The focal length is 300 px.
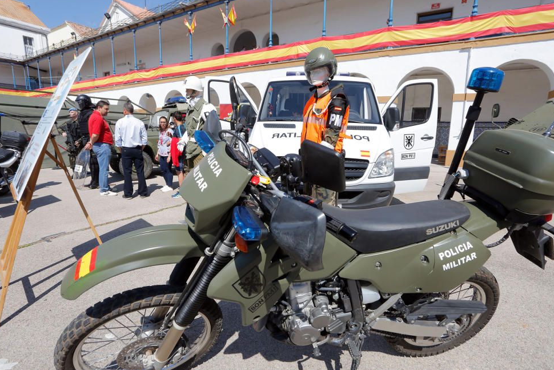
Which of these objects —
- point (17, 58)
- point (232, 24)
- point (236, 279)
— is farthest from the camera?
point (17, 58)

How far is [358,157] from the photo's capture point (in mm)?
3729

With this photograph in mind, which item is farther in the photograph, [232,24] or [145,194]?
[232,24]

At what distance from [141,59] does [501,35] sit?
28.8m

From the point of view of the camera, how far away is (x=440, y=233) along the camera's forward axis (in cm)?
168

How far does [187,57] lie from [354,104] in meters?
24.2

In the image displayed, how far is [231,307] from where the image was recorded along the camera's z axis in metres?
2.54

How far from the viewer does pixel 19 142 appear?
172 inches

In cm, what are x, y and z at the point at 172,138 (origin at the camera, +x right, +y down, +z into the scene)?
(-221, -98, 631)

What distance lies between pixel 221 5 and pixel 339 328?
22.3m

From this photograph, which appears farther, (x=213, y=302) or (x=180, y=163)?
(x=180, y=163)

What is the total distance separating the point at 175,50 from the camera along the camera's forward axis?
1015 inches

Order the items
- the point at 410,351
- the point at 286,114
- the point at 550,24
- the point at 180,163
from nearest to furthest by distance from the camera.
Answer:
the point at 410,351 < the point at 286,114 < the point at 180,163 < the point at 550,24

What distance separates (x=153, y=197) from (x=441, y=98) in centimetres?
1443

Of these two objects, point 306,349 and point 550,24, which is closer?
point 306,349

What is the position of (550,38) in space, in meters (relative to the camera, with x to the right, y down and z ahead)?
(8.65, -4.62, 9.30)

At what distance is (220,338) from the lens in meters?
2.18

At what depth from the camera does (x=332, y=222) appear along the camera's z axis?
1.39m

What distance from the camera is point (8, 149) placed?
5202 millimetres

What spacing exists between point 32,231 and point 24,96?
28.0 feet

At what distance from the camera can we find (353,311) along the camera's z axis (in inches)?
65.5

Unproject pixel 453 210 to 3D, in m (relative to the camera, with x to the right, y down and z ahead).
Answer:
(1.05, 0.15, 1.76)

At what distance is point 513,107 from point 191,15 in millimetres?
19438
